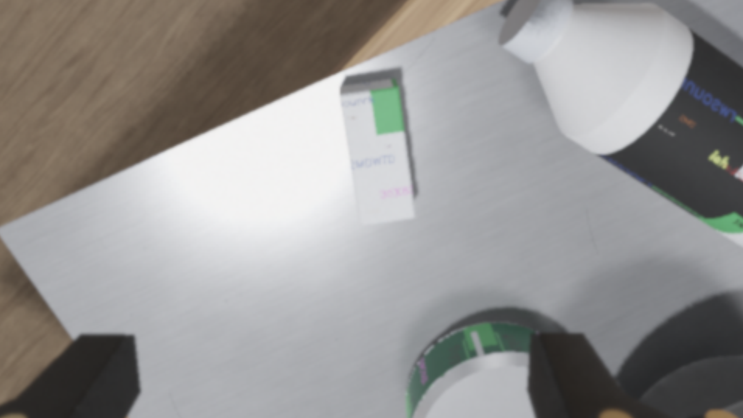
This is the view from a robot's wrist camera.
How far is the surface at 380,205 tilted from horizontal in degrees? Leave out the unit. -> 0
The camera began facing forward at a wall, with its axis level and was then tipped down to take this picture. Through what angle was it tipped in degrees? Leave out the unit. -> 68
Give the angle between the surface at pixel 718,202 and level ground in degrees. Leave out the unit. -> 40
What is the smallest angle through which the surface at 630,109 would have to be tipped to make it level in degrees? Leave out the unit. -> 16
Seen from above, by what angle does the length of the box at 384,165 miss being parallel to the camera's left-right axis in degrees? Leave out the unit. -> 82
